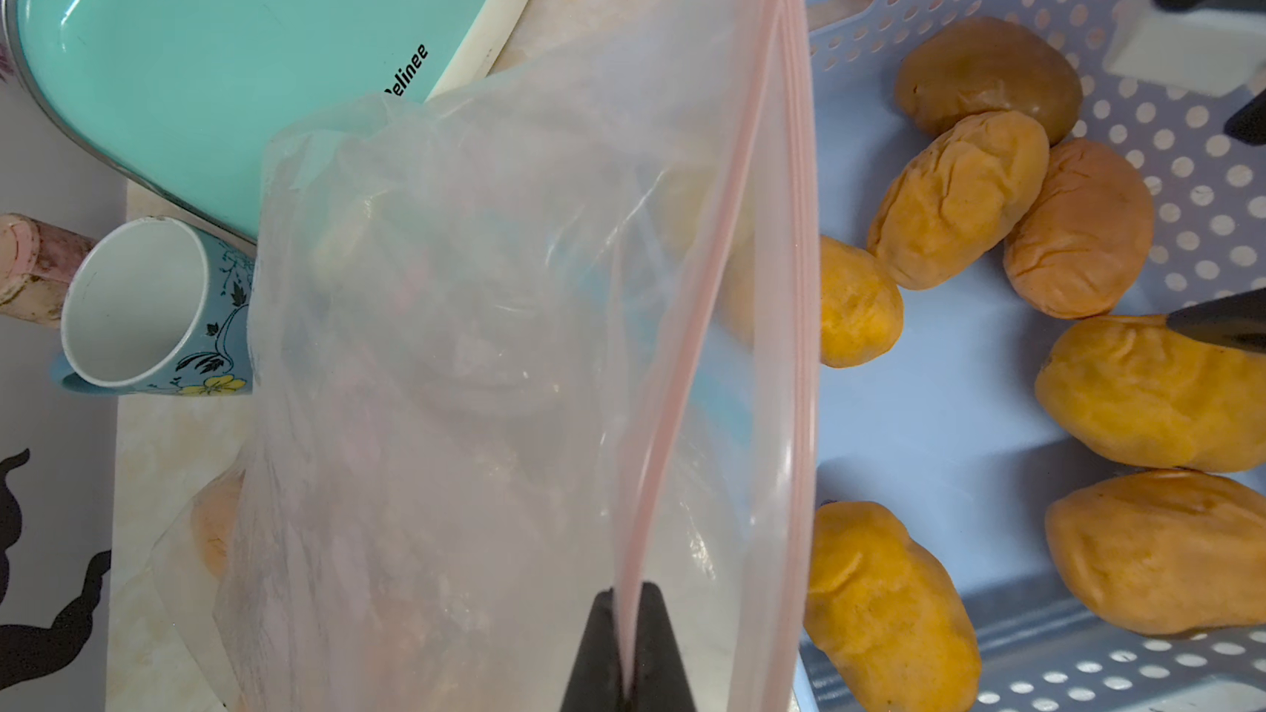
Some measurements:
How much is the width of the mug at (134, 297)?
Options: 3.4 in | 2.3 in | 4.8 in | 1.6 in
Answer: 3.4 in
